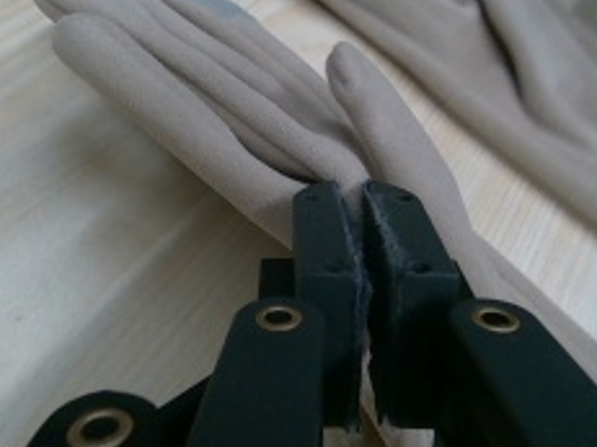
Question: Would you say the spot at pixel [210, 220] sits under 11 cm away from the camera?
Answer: no

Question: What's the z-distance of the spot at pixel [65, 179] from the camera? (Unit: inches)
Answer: 6

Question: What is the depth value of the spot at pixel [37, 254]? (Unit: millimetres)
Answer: 141

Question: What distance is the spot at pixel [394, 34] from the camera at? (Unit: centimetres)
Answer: 20

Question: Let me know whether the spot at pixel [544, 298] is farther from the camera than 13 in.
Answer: no

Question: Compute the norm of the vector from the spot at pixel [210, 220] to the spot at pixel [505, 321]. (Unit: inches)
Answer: 4

